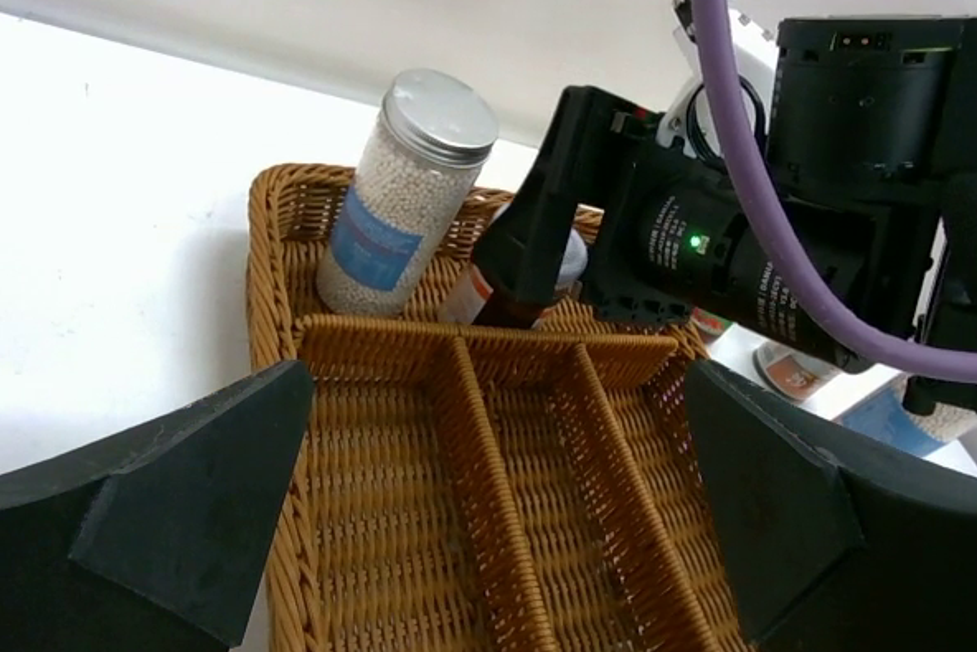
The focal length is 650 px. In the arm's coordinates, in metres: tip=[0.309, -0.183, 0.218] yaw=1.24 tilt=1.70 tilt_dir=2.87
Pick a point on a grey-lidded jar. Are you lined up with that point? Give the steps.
Grey-lidded jar: at (433, 137)
Going straight down, the gripper lands at: (327, 608)
Error right in the picture ≈ -0.015 m, ignoring height (the point only appears right of the landing spot because of the viewpoint)
Error up in the picture ≈ 0.173 m
Picture right, in the arm's axes = (cos(yaw), sin(yaw)) = (cos(1.24), sin(1.24)) = (0.325, 0.946)
Picture up, in the arm's axes = (-sin(yaw), cos(yaw)) = (-0.946, 0.325)
Move = error right * picture right + error up * picture up = -0.015 * (0.325, 0.946) + 0.173 * (-0.946, 0.325) = (-0.169, 0.042) m
Target = tip + move = (0.309, -0.183) + (-0.169, 0.042) = (0.140, -0.141) m
Length of the move = sqrt((-0.169)^2 + 0.042^2) = 0.174 m
Lined up (within 0.02 m)? 0.174 >= 0.02, so no
